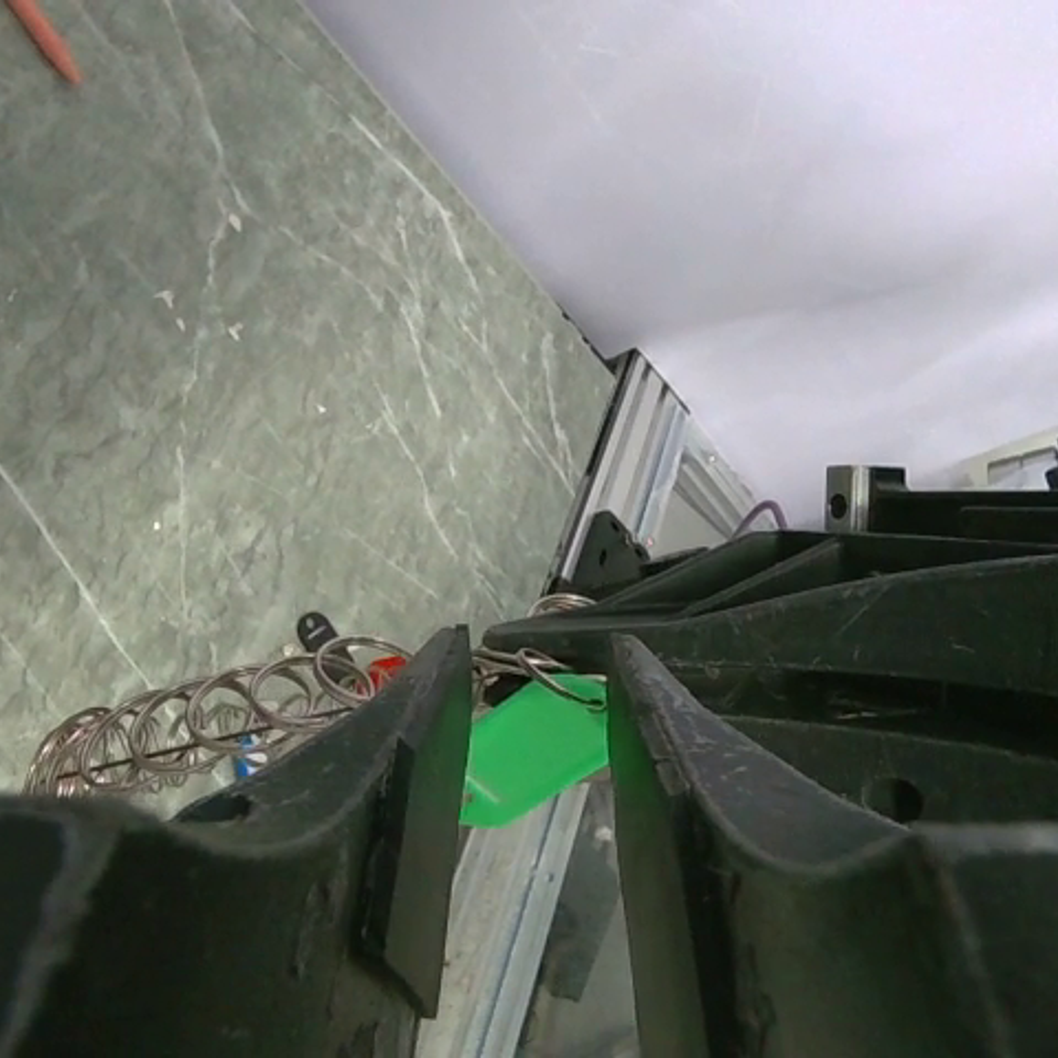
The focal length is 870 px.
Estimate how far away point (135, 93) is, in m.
0.49
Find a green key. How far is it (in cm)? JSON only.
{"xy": [530, 754], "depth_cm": 16.6}
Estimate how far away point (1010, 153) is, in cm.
60.5
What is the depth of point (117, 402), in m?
0.44
